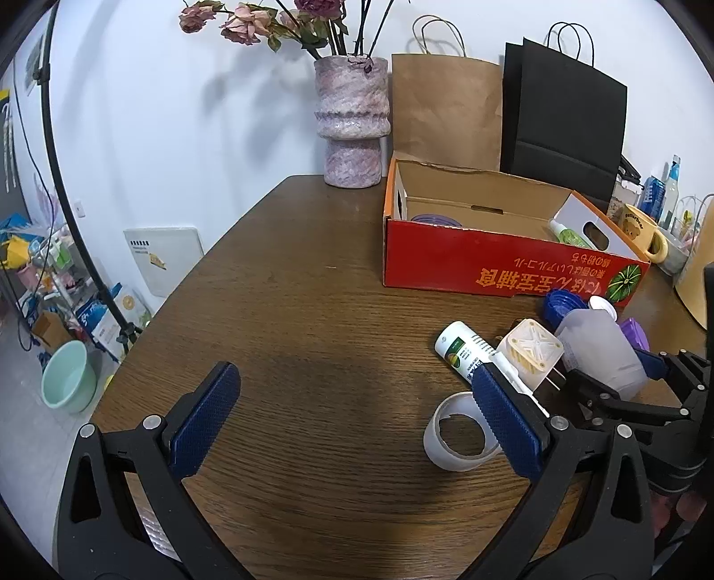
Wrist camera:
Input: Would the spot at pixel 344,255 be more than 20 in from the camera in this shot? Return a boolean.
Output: false
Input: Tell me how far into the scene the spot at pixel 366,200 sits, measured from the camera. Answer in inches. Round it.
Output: 17
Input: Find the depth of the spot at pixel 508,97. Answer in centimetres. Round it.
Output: 34
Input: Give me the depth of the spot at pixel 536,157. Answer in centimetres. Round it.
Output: 36
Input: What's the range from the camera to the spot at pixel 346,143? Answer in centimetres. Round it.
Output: 41
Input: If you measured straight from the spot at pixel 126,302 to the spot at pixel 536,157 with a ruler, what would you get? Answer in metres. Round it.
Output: 1.45
